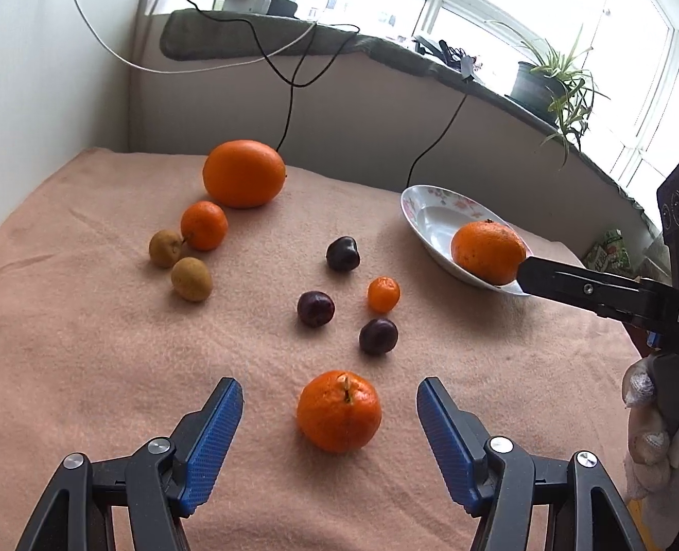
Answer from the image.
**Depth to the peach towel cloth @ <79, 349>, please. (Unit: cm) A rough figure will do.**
approx. 13 cm

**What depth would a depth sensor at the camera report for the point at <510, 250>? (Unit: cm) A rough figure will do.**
approx. 25 cm

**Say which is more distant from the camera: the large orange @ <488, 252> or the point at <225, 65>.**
the point at <225, 65>

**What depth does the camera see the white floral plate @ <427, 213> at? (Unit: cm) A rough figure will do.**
approx. 35 cm

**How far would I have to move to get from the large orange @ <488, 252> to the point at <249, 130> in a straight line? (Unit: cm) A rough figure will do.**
approx. 40 cm

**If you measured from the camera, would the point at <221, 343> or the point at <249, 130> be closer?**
the point at <221, 343>

